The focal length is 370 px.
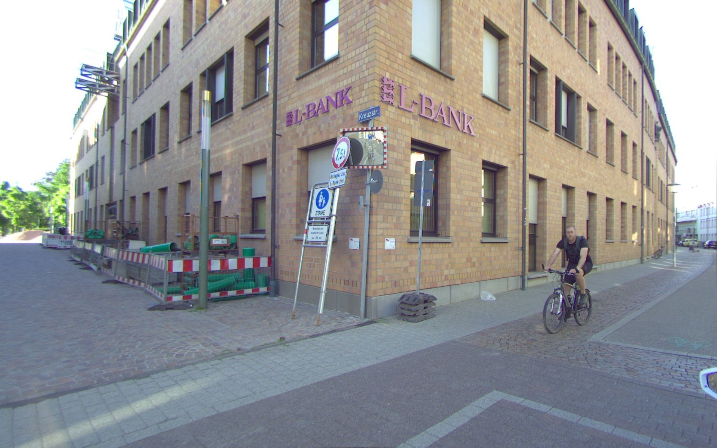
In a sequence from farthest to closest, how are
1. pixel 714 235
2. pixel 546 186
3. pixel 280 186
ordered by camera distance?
pixel 714 235, pixel 546 186, pixel 280 186

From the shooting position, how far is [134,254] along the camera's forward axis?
10402 mm

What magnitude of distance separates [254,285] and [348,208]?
3.38 meters

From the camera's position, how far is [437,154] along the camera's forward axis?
9052mm

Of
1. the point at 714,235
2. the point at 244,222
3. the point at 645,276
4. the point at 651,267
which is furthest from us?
the point at 714,235

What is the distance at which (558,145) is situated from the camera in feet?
45.4

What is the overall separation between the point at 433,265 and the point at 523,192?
15.6 feet

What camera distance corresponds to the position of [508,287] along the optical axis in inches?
428

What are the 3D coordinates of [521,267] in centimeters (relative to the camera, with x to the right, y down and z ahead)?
(485, 119, 1116)

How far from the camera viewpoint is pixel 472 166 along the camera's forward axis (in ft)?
31.0

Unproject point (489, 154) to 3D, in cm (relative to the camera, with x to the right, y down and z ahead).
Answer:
(352, -191, 1015)

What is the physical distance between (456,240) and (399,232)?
214 cm

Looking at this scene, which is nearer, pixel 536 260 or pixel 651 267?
pixel 536 260

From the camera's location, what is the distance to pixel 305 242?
708 cm

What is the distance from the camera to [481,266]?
9803mm

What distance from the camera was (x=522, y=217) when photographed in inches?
439

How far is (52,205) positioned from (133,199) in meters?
59.0

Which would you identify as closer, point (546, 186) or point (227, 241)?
point (227, 241)

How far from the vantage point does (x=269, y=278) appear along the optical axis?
30.3ft

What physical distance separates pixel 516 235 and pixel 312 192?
7146 millimetres

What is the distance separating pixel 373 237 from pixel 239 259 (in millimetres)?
3631

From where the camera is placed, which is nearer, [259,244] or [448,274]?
[448,274]

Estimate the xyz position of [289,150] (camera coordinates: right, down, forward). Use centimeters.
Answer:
(-176, -181, 904)
